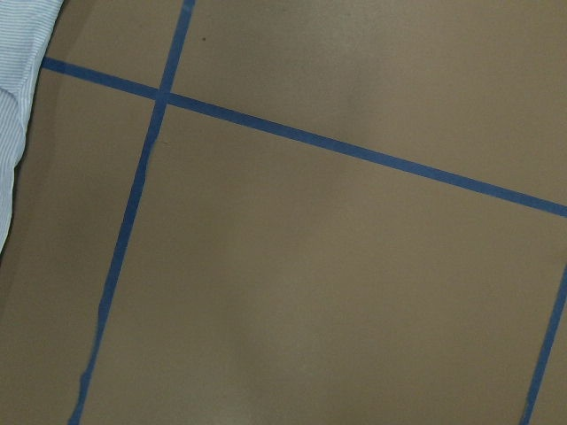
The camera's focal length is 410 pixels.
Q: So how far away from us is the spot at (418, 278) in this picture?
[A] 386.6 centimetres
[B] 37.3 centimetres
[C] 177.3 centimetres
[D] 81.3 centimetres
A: B
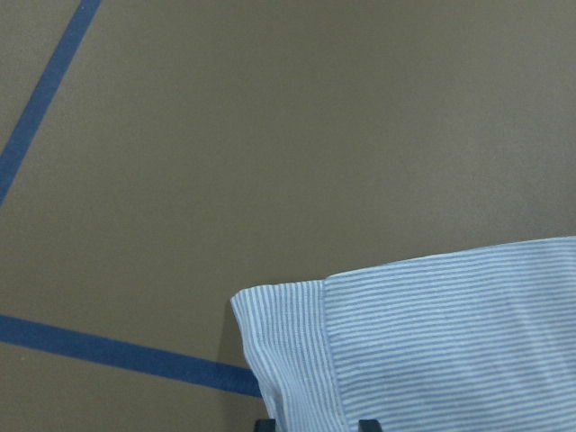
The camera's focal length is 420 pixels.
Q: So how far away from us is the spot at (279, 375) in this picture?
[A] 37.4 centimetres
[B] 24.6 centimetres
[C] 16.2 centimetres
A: C
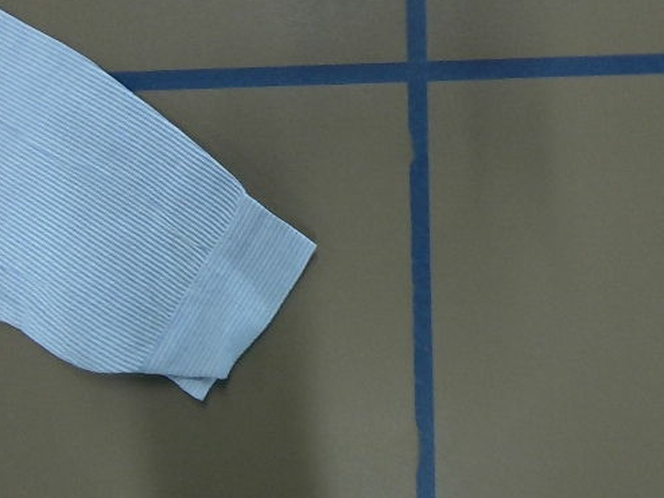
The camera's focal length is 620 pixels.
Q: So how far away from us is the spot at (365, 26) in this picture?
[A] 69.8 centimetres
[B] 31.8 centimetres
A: B
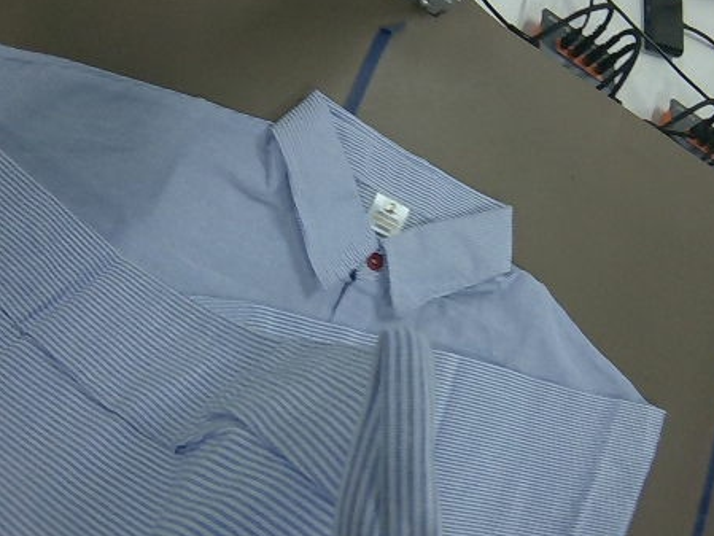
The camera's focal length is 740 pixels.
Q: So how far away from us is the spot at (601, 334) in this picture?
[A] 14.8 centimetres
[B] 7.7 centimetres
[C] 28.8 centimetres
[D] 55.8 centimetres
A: D
